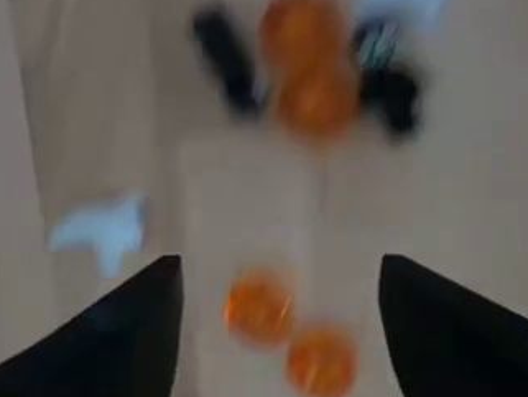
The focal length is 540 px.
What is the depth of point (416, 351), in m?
0.088
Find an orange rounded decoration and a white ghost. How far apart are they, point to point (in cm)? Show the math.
Orange rounded decoration: at (321, 354), depth ~ 17.3 cm
White ghost: at (102, 228), depth ~ 17.4 cm
Gap in the image plane ~ 8.1 cm
Depth gap = 17.4 - 17.3 = 0.1 cm
Total distance = sqrt(gap in the image plane**2 + depth gap**2) = sqrt(8.1**2 + 0.1**2) = 8.1 cm
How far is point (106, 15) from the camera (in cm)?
16.8
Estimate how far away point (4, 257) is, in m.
0.191
